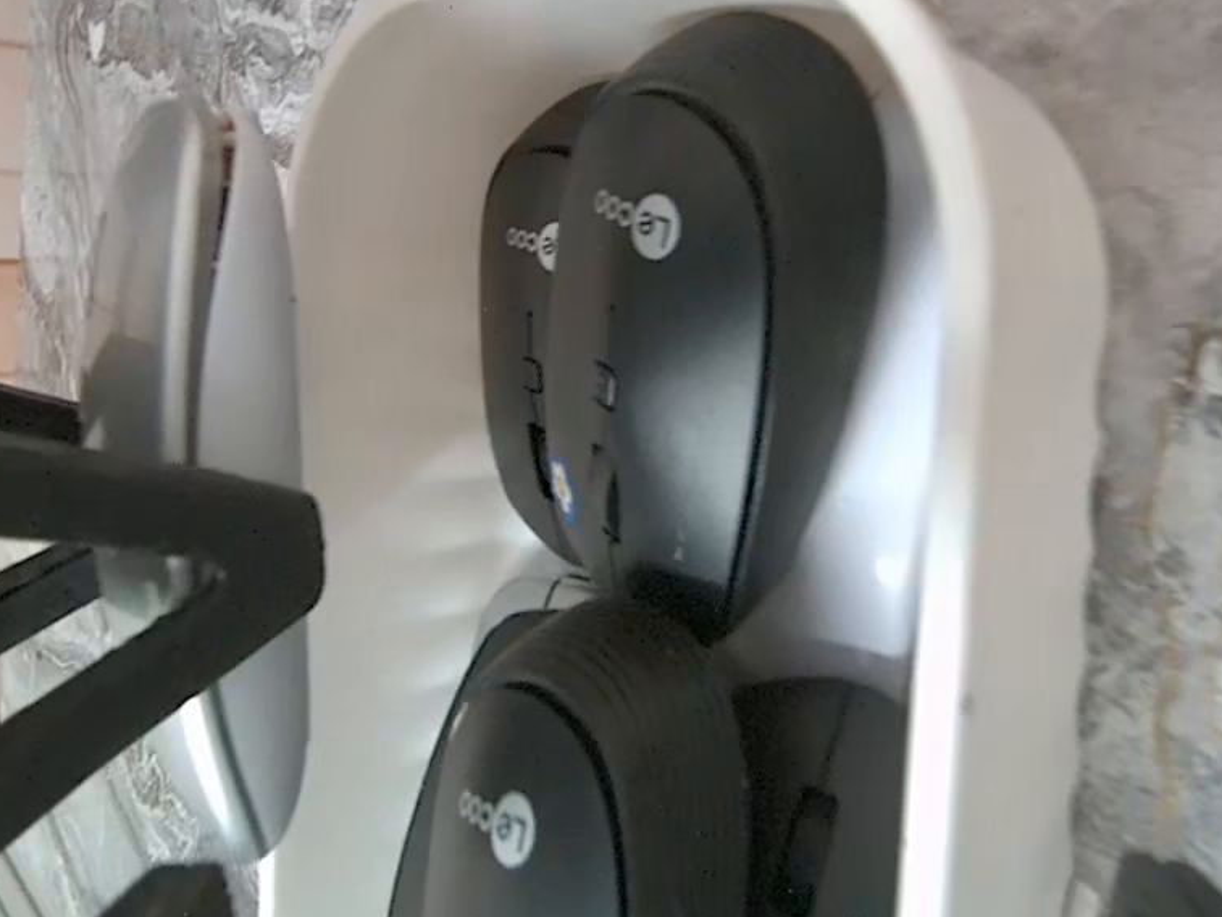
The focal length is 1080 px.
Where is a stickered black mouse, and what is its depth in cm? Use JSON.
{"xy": [530, 176], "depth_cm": 22.3}
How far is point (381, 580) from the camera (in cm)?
23.1
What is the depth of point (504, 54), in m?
0.207
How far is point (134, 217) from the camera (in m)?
0.160
